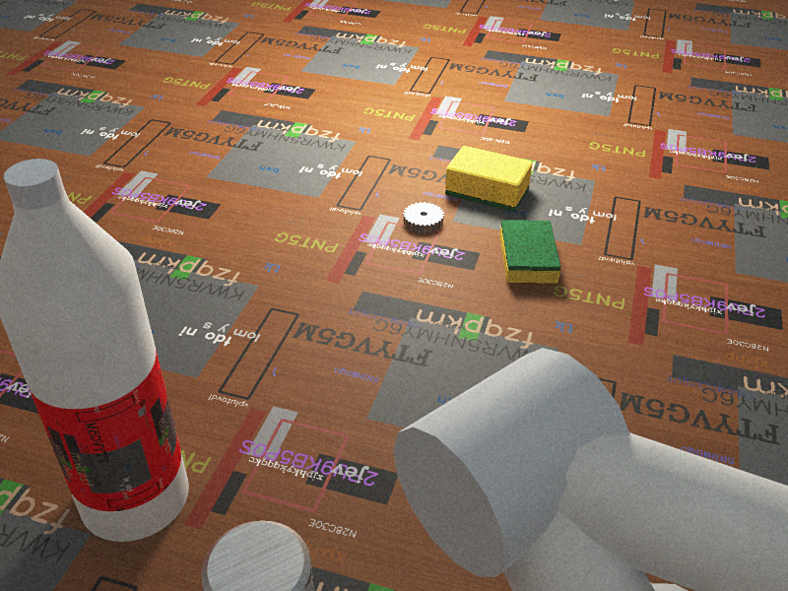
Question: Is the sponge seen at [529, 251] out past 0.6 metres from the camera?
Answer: yes

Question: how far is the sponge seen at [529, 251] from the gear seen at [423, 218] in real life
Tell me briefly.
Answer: Close to 0.139 metres.

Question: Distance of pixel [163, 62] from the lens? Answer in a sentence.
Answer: It's about 1.310 metres away.

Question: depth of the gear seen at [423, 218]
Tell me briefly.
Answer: Roughly 0.968 metres from the viewpoint.

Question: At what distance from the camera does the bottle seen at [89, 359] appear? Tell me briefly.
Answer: Estimated at 0.524 metres.

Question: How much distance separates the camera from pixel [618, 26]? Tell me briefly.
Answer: Depth: 1.439 metres.

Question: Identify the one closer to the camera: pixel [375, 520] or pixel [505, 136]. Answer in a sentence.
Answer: Pixel [375, 520] is nearer.

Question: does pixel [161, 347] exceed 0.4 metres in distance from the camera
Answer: yes

